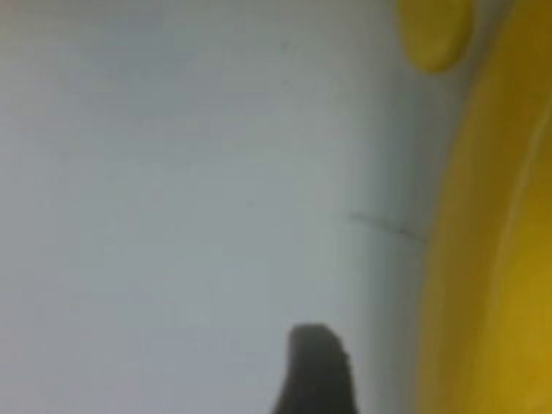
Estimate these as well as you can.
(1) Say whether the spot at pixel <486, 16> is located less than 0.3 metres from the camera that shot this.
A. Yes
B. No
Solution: A.
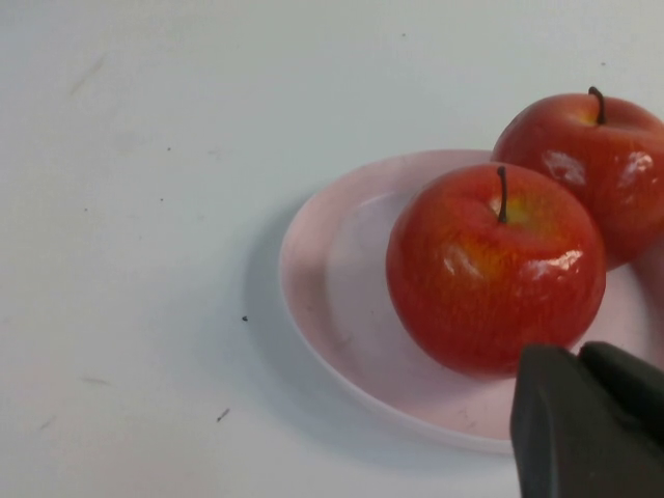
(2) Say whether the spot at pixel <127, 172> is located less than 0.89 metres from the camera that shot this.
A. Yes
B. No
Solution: A.
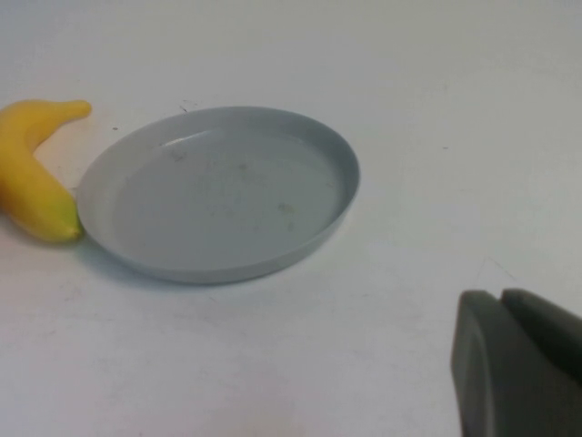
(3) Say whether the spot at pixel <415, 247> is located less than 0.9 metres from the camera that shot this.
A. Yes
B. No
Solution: A.
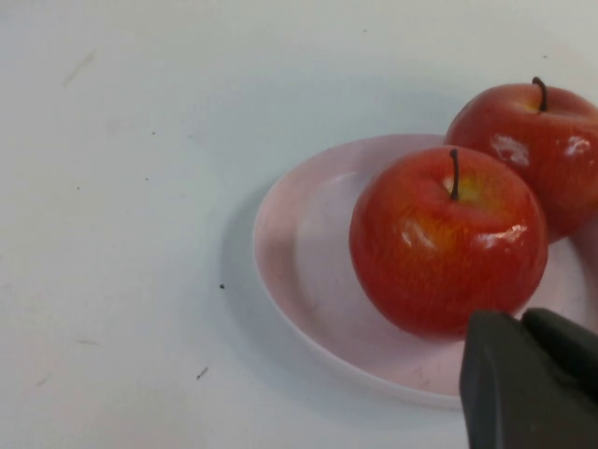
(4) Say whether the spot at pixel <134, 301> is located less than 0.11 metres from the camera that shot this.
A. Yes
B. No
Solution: B.
